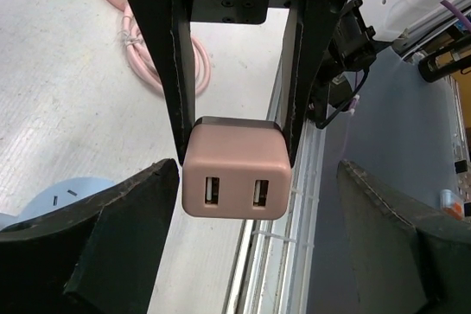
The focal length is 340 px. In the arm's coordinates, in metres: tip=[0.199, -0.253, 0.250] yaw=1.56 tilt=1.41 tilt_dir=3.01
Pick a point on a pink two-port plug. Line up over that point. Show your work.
Pink two-port plug: at (235, 184)
Going straight down, the gripper lands at: (256, 167)
Error right in the image ≈ -0.018 m
Error up in the image ≈ -0.015 m
Image right, in the arm's axes = (cos(yaw), sin(yaw)) = (cos(1.56), sin(1.56)) = (0.011, 1.000)
Image up, in the arm's axes = (-sin(yaw), cos(yaw)) = (-1.000, 0.011)
Move = error right × image right + error up × image up = -0.018 × (0.011, 1.000) + (-0.015) × (-1.000, 0.011) = (0.015, -0.018) m
Target = tip + move = (0.199, -0.253) + (0.015, -0.018) = (0.214, -0.271) m
Length of the move = √(0.015² + (-0.018)²) = 0.023 m
Lined up before the move (within 0.02 m)? 0.023 ≥ 0.02, so no
